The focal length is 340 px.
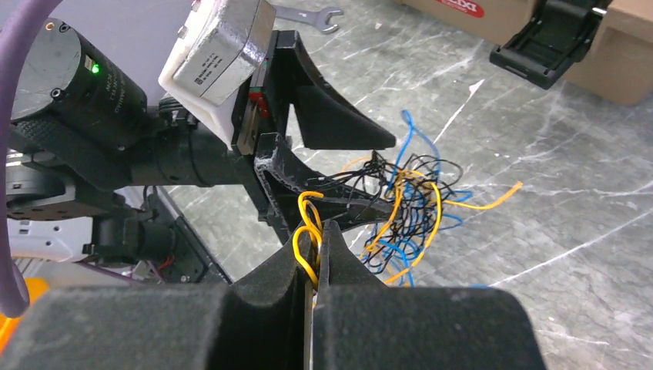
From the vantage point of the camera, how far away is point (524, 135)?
37.9 cm

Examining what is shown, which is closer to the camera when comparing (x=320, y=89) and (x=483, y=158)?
(x=320, y=89)

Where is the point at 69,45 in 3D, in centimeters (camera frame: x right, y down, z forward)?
(-11.9, -6.2, 14.9)

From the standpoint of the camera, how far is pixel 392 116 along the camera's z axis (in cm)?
45.3

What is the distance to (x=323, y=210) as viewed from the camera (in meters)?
0.22

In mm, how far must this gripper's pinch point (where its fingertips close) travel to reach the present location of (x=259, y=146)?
57

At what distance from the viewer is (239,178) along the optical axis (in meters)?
0.20

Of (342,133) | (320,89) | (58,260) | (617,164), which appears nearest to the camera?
(320,89)

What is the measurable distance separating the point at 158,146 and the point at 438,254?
0.31 metres

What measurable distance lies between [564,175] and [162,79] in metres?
0.39

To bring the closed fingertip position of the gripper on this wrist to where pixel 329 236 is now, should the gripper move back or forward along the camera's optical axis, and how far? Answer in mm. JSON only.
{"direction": "back", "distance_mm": 32}

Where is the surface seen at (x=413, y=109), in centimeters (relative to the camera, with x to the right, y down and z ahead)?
(10.8, -9.8, 44.2)

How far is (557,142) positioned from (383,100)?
215mm

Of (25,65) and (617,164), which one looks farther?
(617,164)

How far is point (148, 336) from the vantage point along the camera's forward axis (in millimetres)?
30

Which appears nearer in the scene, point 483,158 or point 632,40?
point 632,40

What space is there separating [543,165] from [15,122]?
1.415ft

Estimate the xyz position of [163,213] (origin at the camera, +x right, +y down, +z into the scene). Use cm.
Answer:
(-29.6, 5.3, 58.2)

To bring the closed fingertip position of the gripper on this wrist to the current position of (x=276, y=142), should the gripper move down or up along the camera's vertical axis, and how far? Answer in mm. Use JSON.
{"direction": "up", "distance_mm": 40}

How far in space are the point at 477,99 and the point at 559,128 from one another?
0.10m

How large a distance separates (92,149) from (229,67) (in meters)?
0.10

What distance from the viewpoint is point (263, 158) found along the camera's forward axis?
17.1 cm

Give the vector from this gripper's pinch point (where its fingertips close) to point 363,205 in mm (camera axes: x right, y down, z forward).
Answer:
(27, -4, 75)

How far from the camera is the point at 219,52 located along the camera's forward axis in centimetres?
13.4

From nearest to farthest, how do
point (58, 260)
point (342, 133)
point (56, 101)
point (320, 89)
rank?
point (56, 101)
point (320, 89)
point (342, 133)
point (58, 260)

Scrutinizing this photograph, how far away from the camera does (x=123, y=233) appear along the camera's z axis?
0.46 meters

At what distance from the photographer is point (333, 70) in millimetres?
510
